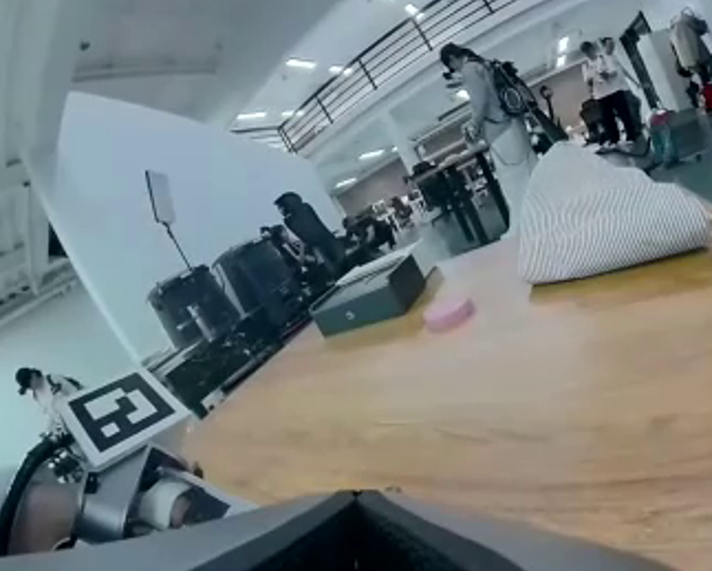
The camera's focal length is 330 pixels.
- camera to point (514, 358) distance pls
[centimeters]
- Close to 33cm.
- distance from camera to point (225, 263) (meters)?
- 3.11m or so.
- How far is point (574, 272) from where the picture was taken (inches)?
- Roughly 16in.
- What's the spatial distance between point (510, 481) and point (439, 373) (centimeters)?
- That's roughly 19cm.
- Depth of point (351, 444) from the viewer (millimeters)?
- About 334mm.
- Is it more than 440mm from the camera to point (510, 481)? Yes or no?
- No
